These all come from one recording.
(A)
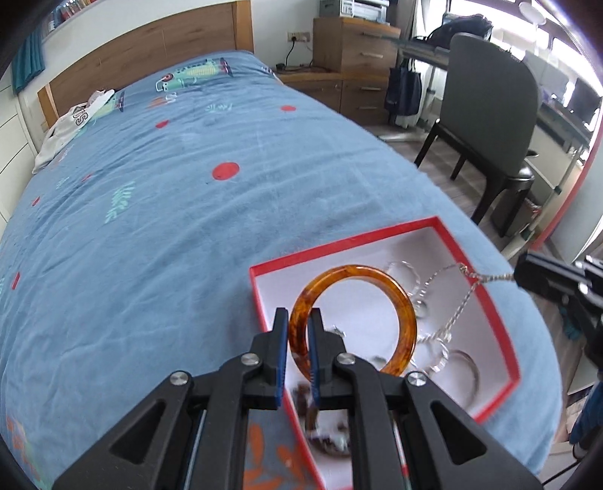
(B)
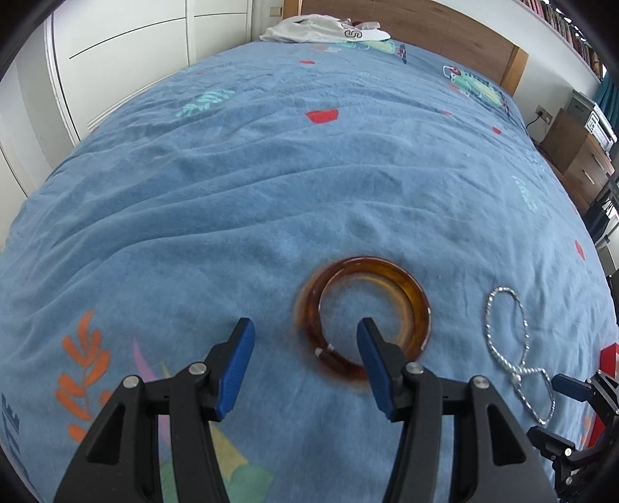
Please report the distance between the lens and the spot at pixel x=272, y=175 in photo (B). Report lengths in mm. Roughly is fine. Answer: 178 mm
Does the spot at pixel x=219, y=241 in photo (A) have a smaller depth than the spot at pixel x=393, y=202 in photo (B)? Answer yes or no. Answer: No
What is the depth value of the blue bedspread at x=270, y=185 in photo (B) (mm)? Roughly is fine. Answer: 168 mm
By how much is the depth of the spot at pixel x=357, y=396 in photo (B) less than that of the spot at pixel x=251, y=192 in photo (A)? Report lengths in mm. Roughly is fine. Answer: 185 mm
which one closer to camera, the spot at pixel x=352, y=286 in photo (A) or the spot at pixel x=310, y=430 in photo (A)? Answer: The spot at pixel x=310, y=430 in photo (A)
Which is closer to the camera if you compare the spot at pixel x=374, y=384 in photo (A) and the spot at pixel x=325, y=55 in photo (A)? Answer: The spot at pixel x=374, y=384 in photo (A)
